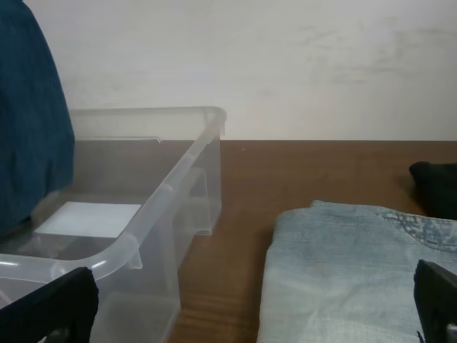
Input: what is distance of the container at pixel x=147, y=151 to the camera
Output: 0.436 m
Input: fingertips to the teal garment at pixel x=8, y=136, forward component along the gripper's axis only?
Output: 0.204 m
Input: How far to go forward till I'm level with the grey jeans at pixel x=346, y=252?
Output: 0.146 m
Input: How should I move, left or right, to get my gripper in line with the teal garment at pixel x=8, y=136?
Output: left
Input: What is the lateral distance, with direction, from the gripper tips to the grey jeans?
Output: right 0.090 m
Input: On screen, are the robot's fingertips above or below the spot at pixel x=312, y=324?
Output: above
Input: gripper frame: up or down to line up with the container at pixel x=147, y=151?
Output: down
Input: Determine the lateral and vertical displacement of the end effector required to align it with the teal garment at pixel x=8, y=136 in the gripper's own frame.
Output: left 0.224 m / down 0.020 m
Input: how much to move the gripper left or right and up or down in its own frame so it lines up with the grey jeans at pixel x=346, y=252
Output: right 0.090 m / down 0.107 m
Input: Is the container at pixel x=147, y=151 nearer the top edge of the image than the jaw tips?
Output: yes
